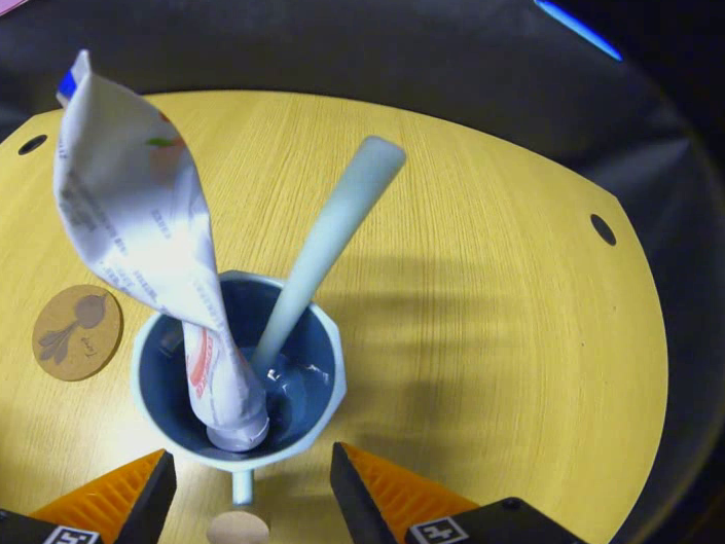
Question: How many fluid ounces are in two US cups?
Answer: 16 fluid ounces

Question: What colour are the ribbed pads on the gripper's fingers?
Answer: They are orange.

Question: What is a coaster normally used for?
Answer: Protecting a table from drinks

Question: Determine whether the spot at x=203, y=312 or the round brown coaster @ x=78, y=331 is closer to the camera.
Answer: the spot at x=203, y=312

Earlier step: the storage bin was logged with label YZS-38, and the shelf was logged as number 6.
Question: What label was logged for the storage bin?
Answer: The storage bin's label was logged as YZS-38.

Question: Distance of the small tan disc @ x=238, y=532 from the lens?
Answer: around 6.5 cm

Question: How big is the depth gap between the spot at x=395, y=321 and the spot at x=276, y=293?
Answer: around 10.0 cm

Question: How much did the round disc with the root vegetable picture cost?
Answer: I can't tell its price from the photo.

